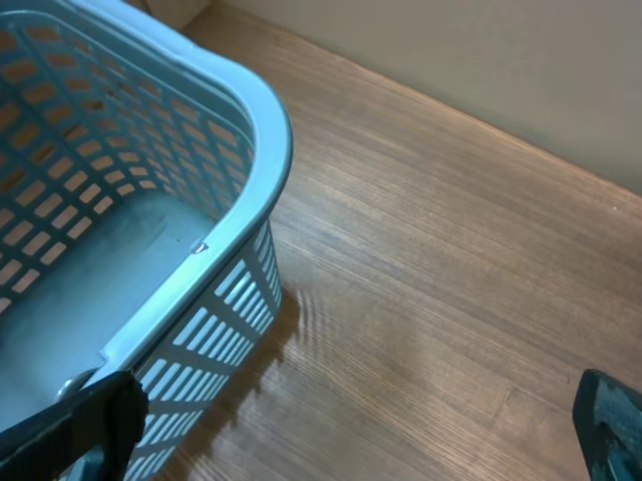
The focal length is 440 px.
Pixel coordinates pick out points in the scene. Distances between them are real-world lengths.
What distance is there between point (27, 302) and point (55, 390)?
0.098 metres

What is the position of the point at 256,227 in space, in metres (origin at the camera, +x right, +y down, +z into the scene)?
(-0.031, -0.006, 0.212)

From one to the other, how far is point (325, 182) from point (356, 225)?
0.236 feet

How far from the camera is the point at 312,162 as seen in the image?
22.15 inches

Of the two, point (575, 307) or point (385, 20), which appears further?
point (385, 20)

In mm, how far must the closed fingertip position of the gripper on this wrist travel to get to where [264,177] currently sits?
144

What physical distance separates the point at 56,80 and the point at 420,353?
0.416 meters

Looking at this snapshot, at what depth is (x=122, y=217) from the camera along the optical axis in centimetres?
50.9

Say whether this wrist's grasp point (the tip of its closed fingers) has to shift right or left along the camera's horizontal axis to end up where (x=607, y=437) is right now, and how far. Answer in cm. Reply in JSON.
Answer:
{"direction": "right", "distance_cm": 4.7}

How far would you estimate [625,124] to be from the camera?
1.477 feet

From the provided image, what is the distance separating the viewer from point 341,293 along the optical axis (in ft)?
1.592

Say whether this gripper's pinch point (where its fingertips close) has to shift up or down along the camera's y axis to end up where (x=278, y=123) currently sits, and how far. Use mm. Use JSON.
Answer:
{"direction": "up", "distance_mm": 95}

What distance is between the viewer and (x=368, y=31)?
57.3cm

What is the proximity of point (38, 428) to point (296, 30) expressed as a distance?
26.77 inches

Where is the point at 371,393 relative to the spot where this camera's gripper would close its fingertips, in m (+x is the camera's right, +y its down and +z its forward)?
(0.044, 0.122, 0.343)

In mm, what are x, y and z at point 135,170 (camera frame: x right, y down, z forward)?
(-197, -75, 482)

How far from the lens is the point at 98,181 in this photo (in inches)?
18.73

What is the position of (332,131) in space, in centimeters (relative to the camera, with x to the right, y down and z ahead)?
(1.6, -14.5, 58.0)

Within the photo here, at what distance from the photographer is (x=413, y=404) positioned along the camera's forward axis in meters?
0.429

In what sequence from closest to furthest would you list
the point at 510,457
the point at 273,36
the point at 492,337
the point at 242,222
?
1. the point at 242,222
2. the point at 510,457
3. the point at 492,337
4. the point at 273,36

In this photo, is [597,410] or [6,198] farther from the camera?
[6,198]

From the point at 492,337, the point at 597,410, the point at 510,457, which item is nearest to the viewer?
the point at 597,410

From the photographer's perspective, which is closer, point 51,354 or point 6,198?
point 6,198

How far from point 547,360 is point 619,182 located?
25.5cm

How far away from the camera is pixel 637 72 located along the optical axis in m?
0.400

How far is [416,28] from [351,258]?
29.3 cm

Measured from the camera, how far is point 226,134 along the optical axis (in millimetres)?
286
